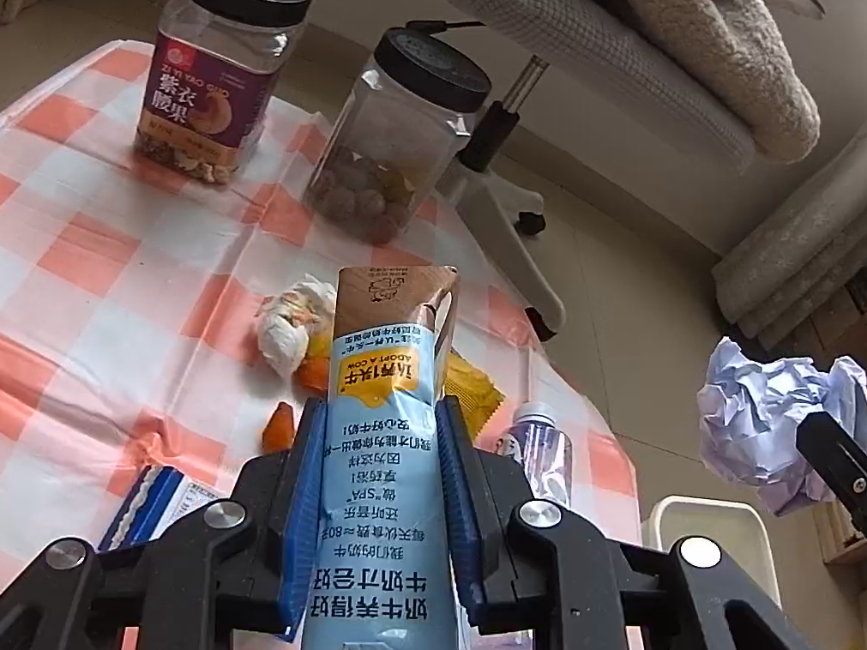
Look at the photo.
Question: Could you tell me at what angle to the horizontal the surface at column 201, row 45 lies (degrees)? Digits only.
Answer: 88

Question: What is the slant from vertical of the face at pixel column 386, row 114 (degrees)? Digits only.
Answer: 2

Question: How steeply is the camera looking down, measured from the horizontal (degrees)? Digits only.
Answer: 42

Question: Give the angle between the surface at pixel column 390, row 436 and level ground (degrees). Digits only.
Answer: 24

